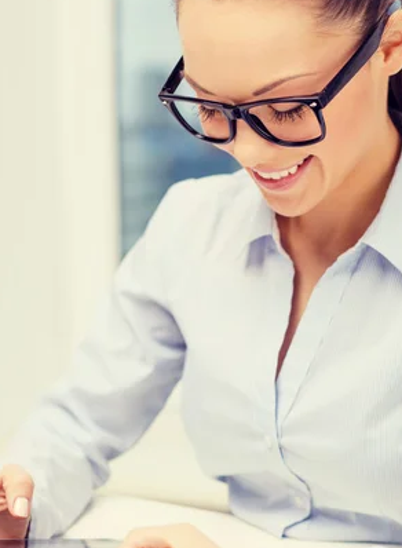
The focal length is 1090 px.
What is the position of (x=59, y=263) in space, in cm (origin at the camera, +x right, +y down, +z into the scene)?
(-36, -3, 280)

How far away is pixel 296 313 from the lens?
1.23 m

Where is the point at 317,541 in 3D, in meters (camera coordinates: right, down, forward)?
(0.13, 0.29, 1.18)

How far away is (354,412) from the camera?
3.72ft

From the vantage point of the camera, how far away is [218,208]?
1.37 meters

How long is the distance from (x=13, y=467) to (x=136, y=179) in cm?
181

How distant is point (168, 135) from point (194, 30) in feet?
5.98

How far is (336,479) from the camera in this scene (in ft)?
3.85

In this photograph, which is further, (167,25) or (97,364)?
(167,25)

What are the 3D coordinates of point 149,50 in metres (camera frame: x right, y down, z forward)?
(-0.13, -0.57, 2.79)

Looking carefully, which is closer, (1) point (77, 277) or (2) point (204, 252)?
(2) point (204, 252)

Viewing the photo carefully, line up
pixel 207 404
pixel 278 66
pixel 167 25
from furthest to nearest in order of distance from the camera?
1. pixel 167 25
2. pixel 207 404
3. pixel 278 66

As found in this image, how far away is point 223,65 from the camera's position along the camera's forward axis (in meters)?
1.02

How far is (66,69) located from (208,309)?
5.37ft

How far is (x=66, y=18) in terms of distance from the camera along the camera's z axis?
2751 mm

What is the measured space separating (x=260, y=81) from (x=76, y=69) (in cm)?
183

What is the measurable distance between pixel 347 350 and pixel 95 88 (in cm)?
177

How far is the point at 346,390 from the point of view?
113 centimetres

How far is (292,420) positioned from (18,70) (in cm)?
178

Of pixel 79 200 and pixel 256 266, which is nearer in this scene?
pixel 256 266

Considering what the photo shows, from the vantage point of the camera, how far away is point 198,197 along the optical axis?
1.40 meters

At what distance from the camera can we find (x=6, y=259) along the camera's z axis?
9.09ft

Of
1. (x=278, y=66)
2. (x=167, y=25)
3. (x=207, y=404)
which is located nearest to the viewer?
(x=278, y=66)
